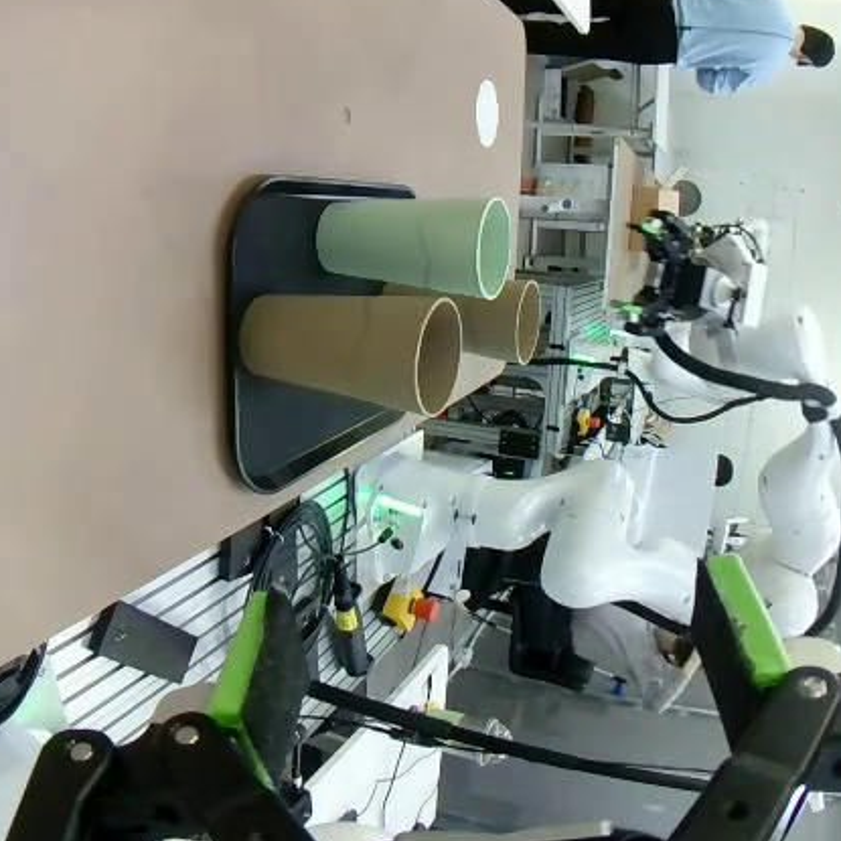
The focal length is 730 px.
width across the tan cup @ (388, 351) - 7.2 cm
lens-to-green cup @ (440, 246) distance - 58.5 cm
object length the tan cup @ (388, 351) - 17.0 cm
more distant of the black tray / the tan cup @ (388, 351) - the black tray
